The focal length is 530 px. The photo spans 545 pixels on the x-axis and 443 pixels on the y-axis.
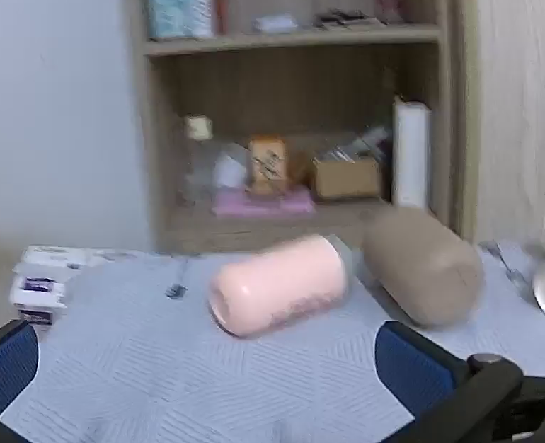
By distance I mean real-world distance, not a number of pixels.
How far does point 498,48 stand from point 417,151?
0.234 metres

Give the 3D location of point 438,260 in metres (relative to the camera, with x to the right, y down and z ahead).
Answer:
(0.126, 0.030, 0.384)

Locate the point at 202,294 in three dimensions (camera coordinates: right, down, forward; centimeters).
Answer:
(-6.3, 6.7, 47.9)

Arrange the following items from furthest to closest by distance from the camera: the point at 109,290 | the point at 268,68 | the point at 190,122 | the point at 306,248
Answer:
the point at 268,68 → the point at 190,122 → the point at 109,290 → the point at 306,248

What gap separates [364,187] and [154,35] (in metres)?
0.442

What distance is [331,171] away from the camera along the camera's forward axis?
920 millimetres

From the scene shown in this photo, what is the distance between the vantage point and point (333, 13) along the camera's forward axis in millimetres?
894

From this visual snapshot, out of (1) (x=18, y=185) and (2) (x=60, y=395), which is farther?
(1) (x=18, y=185)

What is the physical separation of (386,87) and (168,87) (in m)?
0.428

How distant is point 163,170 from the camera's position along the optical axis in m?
0.851

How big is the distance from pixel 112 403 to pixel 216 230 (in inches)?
21.51

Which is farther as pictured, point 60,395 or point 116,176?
point 116,176

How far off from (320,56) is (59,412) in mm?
857

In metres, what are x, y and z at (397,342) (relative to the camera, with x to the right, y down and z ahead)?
(0.033, 0.031, 0.133)

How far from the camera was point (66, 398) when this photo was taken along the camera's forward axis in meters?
0.333

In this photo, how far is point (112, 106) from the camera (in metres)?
1.115

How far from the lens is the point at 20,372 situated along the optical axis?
0.119 metres

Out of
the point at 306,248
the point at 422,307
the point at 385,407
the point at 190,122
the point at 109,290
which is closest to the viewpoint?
the point at 385,407

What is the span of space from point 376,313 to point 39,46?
0.997m

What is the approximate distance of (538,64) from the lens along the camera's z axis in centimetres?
68.4

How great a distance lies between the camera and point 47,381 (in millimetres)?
349

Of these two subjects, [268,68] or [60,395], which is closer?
[60,395]

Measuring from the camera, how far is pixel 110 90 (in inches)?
43.40
